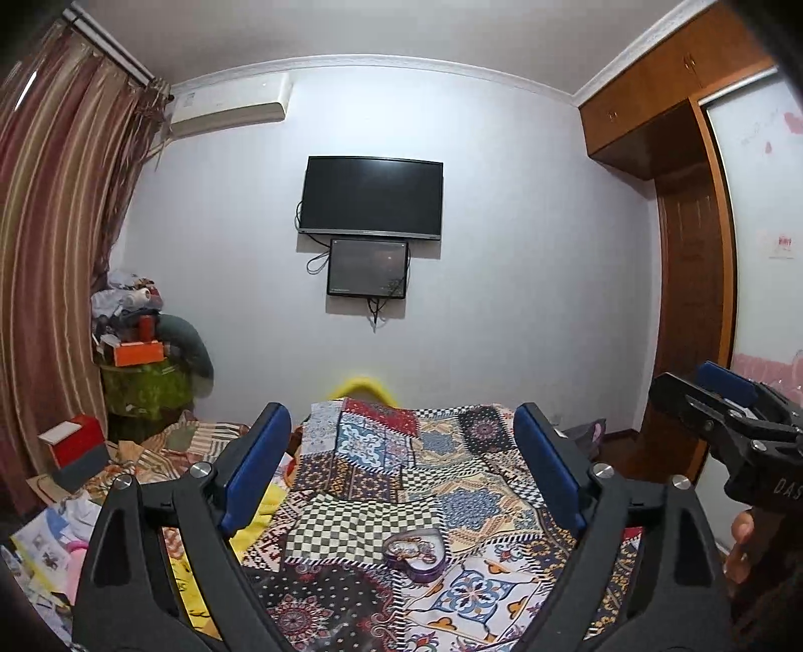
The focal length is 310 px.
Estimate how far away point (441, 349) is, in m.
1.650
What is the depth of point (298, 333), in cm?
157.5
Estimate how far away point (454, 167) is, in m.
1.565
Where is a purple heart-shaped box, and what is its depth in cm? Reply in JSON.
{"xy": [415, 548], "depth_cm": 38.7}
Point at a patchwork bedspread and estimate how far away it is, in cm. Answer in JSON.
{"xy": [452, 482], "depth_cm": 60.0}
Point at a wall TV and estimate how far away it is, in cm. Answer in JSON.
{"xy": [372, 198], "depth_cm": 147.8}
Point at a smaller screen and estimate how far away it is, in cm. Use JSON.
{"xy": [368, 269], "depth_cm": 150.9}
